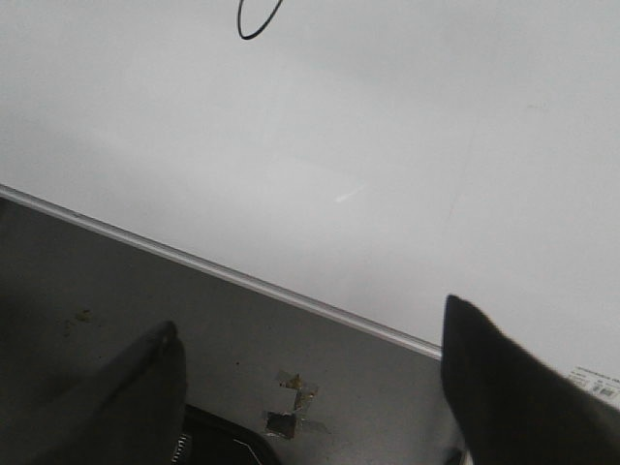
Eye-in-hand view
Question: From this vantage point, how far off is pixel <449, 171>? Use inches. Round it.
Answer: 14 inches

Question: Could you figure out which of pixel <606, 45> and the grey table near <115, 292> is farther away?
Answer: The grey table near <115, 292>

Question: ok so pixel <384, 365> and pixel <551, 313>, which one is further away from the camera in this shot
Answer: Pixel <384, 365>

